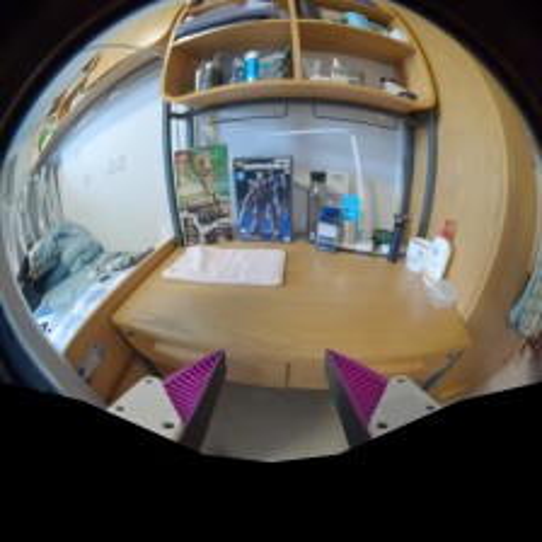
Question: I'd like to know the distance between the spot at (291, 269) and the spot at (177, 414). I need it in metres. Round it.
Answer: 0.55 metres

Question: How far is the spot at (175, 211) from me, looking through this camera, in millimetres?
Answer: 702 millimetres

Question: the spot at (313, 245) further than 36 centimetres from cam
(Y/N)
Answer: Y

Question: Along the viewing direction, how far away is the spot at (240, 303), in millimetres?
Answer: 487 millimetres

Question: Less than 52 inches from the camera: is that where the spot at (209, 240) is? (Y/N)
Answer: Y

